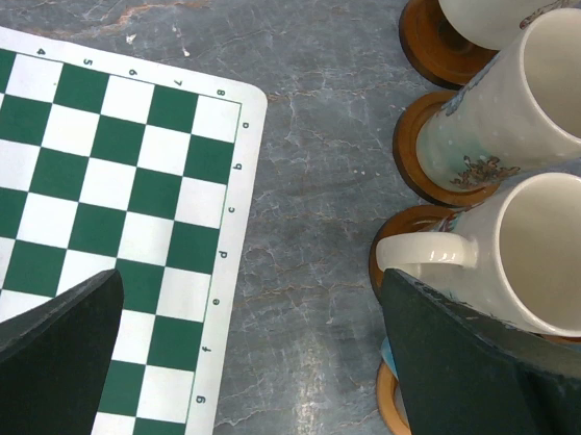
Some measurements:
(1) Is the right half of the image free of the cup?
Solution: no
(2) Would turning the camera right reduce the error in centring the brown wooden coaster seen at <392, 415>?
Solution: yes
(3) If a hook dragged the cup horizontally until it lined up with the picture's centre, would it move right or left?
Solution: left
(4) Which of the image's two halves, left or right, should you print if you want the brown wooden coaster seen at <392, 415> in the print?
Solution: right
